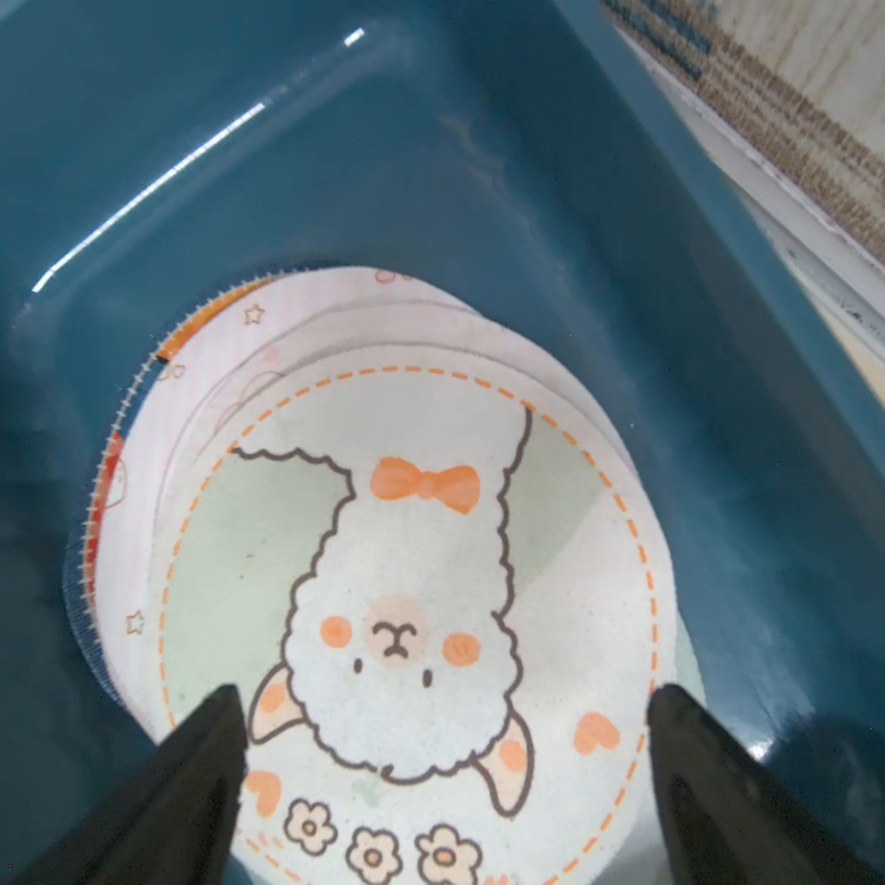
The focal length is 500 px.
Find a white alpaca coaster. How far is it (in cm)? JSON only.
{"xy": [420, 573], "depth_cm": 16.6}
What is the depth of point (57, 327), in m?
0.220
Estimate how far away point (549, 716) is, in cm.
15.9
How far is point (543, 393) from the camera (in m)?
0.167
